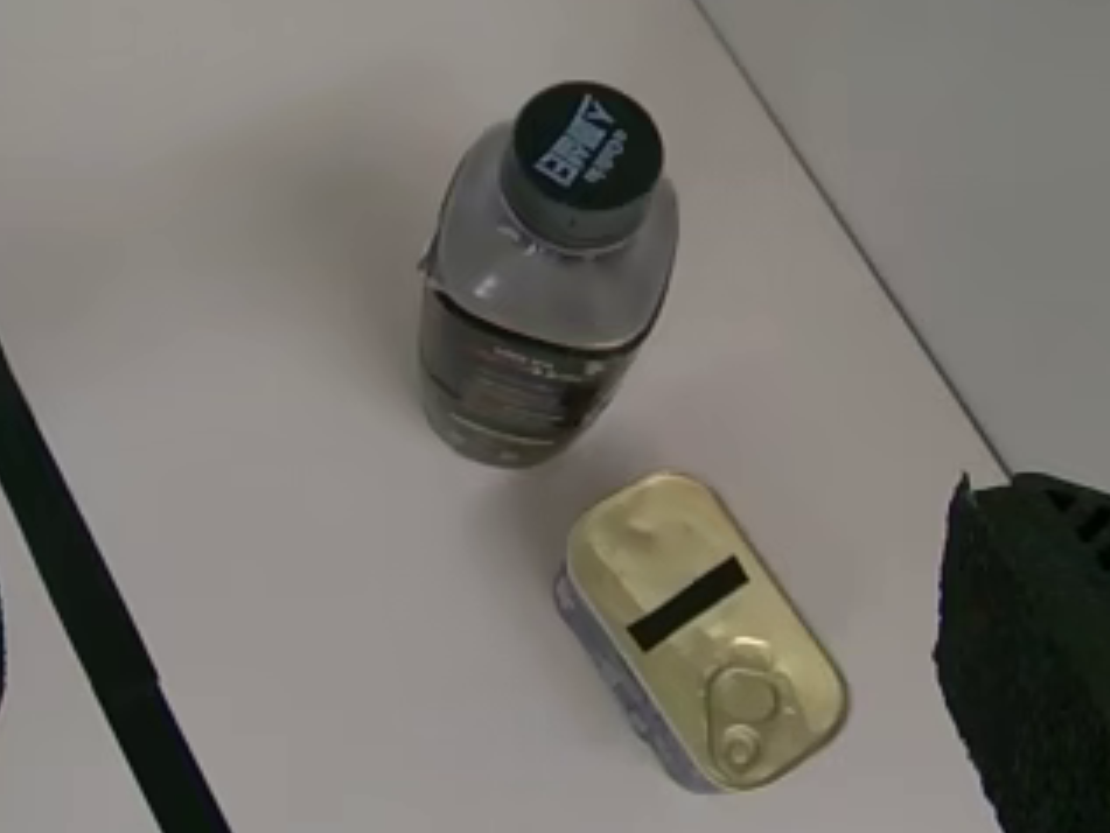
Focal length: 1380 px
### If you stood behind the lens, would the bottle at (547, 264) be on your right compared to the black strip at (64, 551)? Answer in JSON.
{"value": "yes"}

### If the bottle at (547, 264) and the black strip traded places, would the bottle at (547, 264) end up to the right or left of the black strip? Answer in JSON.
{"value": "left"}

